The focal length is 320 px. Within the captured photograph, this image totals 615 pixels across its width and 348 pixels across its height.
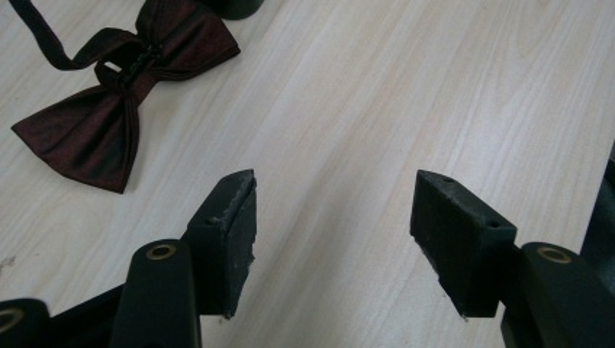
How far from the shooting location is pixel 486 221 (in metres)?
0.07

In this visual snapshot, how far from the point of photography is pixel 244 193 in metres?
0.09

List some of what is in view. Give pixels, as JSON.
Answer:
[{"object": "dark maroon bow tie", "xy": [108, 109]}]

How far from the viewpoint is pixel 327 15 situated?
7.74 inches

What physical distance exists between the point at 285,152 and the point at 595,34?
0.699ft

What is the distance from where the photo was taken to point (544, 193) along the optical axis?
177mm

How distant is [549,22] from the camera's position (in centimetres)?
20.1

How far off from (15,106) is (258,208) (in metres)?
0.15

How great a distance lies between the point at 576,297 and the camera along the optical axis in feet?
0.18

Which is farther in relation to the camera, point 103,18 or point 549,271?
point 103,18

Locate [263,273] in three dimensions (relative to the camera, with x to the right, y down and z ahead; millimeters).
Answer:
(-23, 51, 162)

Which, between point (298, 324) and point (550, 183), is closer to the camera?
point (298, 324)

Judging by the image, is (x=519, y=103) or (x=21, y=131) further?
(x=519, y=103)

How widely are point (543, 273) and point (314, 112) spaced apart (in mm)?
140

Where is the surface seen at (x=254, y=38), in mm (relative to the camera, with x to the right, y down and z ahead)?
(-32, -83, 191)

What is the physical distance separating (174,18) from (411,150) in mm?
155

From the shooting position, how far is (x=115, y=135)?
0.17 m

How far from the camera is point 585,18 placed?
0.666ft
